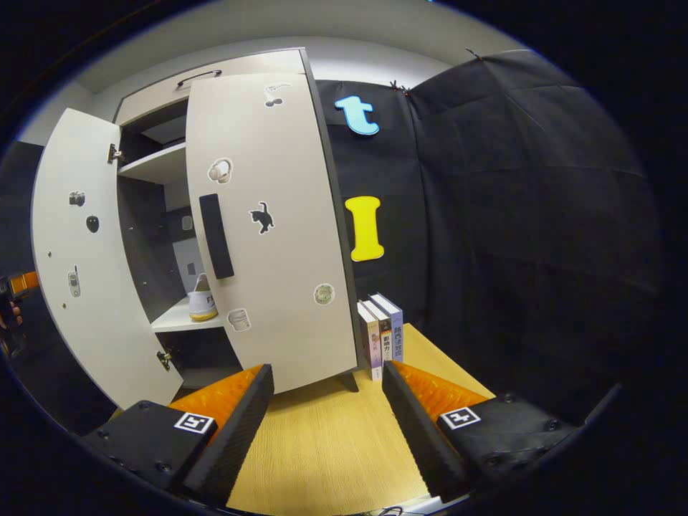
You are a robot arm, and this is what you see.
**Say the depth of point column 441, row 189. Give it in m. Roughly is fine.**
0.90 metres.

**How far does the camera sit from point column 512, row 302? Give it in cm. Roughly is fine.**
68 centimetres.

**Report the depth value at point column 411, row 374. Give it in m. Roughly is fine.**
0.11 metres.

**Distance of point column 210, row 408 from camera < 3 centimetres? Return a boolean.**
False

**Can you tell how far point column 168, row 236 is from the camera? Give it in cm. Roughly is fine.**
58 centimetres.

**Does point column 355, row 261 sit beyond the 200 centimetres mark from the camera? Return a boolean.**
False

